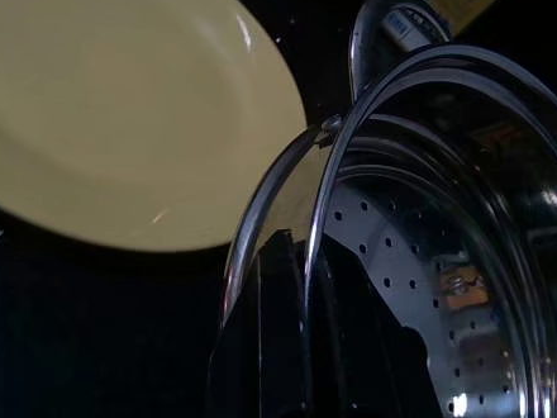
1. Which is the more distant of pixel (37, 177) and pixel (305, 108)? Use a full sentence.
Of pixel (37, 177) and pixel (305, 108), the one with the larger depth is pixel (305, 108).
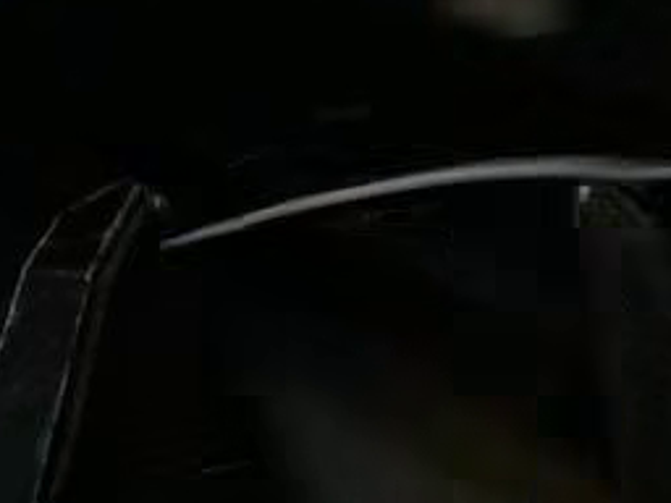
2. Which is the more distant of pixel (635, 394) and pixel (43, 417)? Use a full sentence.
Of pixel (635, 394) and pixel (43, 417), the one with the larger depth is pixel (635, 394).
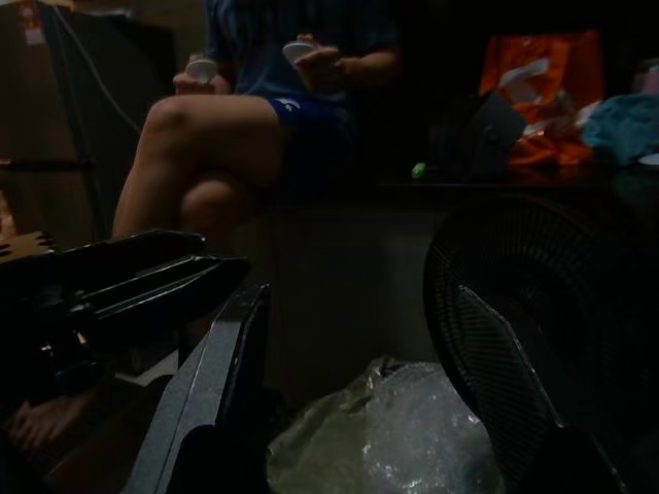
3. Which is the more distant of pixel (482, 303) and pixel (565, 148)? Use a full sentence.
Of pixel (482, 303) and pixel (565, 148), the one with the larger depth is pixel (565, 148).
